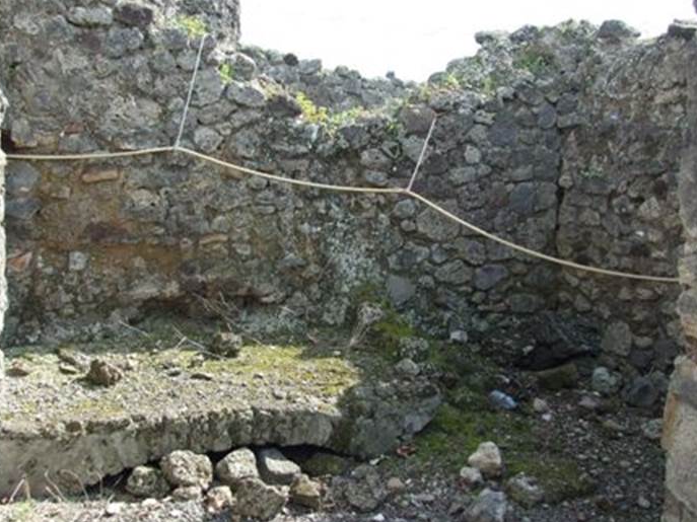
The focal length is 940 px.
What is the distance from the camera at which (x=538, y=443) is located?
159 inches

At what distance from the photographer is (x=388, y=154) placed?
5.07 m

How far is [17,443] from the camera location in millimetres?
3536

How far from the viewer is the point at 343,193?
200 inches

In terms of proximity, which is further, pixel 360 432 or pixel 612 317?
pixel 612 317

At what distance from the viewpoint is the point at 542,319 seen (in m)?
5.13

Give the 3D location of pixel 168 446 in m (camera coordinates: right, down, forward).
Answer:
(-0.72, 0.74, 3.71)

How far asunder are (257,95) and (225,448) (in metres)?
2.02

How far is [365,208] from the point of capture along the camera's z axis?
16.7ft

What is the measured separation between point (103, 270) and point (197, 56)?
122cm

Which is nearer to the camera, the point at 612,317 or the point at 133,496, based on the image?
the point at 133,496

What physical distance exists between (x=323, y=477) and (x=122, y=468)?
795mm

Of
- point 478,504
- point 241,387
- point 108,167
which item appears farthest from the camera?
point 108,167

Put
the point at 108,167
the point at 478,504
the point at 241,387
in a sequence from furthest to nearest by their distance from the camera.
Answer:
the point at 108,167 > the point at 241,387 > the point at 478,504

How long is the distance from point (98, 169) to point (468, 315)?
6.92 feet

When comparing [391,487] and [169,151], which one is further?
[169,151]

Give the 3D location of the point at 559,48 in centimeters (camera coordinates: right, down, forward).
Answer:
(117, -119, 525)

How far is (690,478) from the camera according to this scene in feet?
8.43

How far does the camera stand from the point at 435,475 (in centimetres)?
374

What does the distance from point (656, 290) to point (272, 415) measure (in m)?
2.09

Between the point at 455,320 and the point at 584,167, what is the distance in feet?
3.49

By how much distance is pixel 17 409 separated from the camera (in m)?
3.73

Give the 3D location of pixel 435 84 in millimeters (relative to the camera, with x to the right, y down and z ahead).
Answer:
(496, -1005, 5349)
